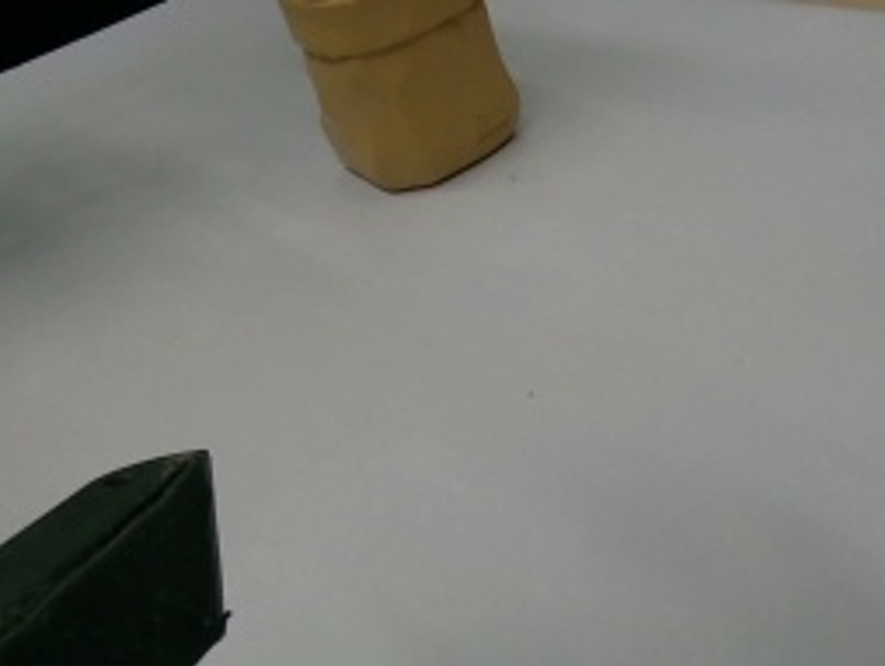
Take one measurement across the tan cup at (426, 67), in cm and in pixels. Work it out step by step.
True span ≈ 7.4 cm
Opposite edges: (322, 105), (496, 42)
Apparent span = √((496 − 322)² + (105 − 42)²) = 185 px
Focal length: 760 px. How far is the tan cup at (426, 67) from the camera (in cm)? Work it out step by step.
Depth = focal length × true span ÷ apparent span = 760 × 7.4 ÷ 185 = 30.4 cm
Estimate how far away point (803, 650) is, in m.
0.157
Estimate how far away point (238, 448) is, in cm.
23.4
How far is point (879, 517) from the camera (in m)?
0.173
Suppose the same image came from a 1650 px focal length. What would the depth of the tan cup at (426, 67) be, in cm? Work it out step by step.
Depth = focal length × true span ÷ apparent span = 1650 × 7.4 ÷ 185 = 66.0 cm
